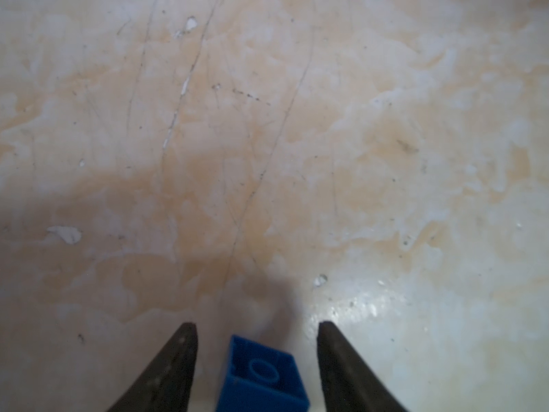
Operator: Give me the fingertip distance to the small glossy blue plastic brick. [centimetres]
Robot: 1.8 cm
